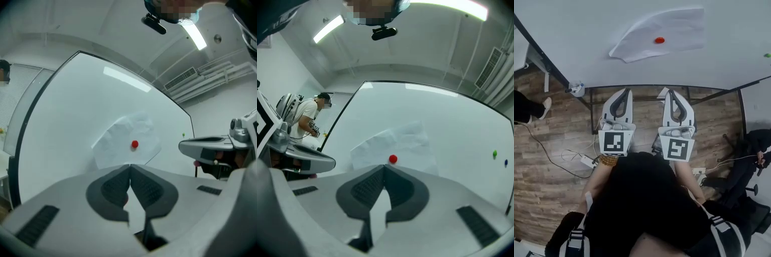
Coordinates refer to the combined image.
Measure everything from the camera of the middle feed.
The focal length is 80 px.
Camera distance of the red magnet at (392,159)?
Around 25.7 centimetres

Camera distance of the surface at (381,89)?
Around 43.6 centimetres

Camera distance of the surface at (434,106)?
Around 31.1 centimetres

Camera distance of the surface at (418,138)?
Around 27.4 centimetres

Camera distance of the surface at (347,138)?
Around 34.2 centimetres

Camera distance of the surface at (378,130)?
Around 32.3 centimetres

